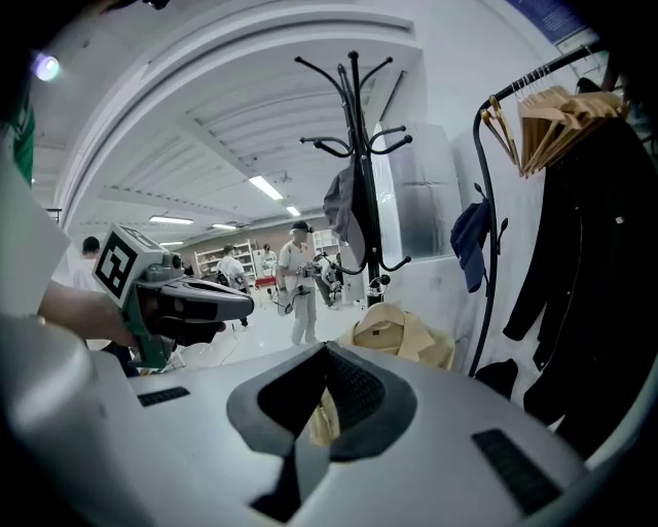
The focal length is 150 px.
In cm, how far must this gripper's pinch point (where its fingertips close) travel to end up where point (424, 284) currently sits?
64.9

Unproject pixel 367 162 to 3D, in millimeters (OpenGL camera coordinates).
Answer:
(102, 272, -363)

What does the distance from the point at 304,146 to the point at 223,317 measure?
8.501 ft

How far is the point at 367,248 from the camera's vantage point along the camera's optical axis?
1.269 feet

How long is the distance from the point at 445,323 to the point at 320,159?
284.1cm

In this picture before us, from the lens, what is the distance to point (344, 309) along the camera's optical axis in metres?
3.045

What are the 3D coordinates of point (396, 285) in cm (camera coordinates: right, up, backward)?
(27.7, -8.7, -60.6)

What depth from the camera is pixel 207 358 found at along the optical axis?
1.910 metres

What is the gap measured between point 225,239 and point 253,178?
3420 mm

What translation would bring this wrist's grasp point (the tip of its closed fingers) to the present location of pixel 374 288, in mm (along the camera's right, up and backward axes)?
(138, -16, -325)

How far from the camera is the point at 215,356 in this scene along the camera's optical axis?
1975 millimetres

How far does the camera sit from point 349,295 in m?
1.158

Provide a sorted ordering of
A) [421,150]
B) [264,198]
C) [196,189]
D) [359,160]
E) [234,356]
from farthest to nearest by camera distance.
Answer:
1. [264,198]
2. [196,189]
3. [234,356]
4. [421,150]
5. [359,160]

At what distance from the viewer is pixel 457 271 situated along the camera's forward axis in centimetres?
59.7

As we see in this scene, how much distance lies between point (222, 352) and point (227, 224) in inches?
143.91

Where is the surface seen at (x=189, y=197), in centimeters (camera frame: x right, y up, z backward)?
(-290.7, 140.8, -244.1)

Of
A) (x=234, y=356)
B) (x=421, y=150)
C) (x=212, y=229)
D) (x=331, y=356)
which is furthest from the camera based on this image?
(x=212, y=229)

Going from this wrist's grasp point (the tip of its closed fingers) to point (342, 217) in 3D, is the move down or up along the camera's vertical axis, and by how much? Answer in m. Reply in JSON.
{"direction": "up", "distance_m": 0.172}

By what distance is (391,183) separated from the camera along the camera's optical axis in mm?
608

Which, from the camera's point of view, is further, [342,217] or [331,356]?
[342,217]

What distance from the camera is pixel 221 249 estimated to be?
4.485m

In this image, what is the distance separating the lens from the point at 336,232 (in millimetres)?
419

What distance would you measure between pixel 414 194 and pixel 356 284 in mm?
735

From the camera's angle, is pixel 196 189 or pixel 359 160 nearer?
pixel 359 160

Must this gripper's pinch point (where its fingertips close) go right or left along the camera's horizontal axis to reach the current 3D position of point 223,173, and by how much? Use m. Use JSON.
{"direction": "left", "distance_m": 1.760}

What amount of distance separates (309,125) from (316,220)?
113.85 inches

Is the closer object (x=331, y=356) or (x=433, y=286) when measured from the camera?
(x=331, y=356)
